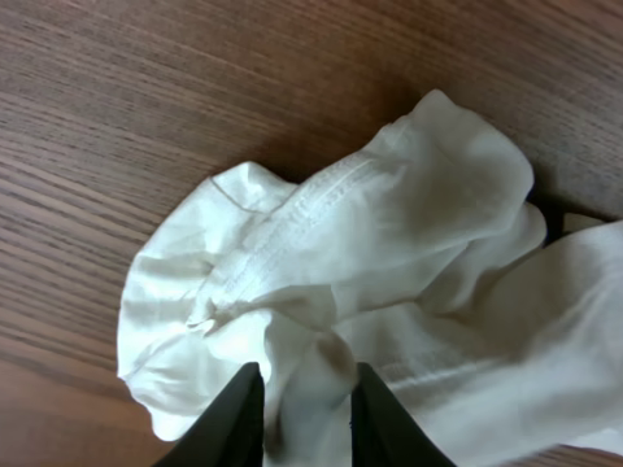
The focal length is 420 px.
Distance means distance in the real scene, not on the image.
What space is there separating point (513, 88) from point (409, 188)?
0.195 feet

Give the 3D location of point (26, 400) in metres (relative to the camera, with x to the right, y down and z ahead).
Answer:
(-0.154, 0.090, 0.225)

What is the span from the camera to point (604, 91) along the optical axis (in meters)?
0.153

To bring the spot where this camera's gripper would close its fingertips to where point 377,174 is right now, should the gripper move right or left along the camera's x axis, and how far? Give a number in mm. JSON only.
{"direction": "right", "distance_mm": 21}

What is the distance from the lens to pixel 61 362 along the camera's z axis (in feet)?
0.692

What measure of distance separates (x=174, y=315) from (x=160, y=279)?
0.017 metres

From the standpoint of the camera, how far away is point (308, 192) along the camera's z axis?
13.4cm

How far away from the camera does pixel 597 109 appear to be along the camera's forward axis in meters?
0.156

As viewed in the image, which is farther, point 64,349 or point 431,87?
point 64,349

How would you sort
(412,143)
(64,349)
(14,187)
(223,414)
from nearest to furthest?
(223,414), (412,143), (14,187), (64,349)

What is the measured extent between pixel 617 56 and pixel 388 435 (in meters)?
0.158

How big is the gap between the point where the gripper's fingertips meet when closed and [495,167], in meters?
0.091

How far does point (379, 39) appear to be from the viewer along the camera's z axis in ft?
0.460

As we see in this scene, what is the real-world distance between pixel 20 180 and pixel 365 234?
5.22 inches

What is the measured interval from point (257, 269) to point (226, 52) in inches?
2.87

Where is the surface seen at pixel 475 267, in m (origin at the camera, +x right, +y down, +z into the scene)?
(0.058, 0.012, 0.149)

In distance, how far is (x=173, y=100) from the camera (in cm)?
14.7

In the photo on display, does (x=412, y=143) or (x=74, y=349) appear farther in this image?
(x=74, y=349)

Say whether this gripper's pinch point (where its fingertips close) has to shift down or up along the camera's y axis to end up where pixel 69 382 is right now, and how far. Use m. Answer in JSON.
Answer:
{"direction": "down", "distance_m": 0.044}

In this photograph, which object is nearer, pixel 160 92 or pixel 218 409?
pixel 218 409

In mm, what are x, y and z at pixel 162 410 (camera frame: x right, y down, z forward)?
(-65, 77, 181)

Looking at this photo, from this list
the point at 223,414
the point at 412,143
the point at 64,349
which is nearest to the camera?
the point at 223,414

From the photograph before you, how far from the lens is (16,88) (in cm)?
14.2

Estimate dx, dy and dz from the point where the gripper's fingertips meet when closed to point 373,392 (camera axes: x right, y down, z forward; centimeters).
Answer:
(1.2, -0.5, -1.8)

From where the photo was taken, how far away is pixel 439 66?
14.6 cm

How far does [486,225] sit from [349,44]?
74mm

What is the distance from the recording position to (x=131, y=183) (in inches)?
6.39
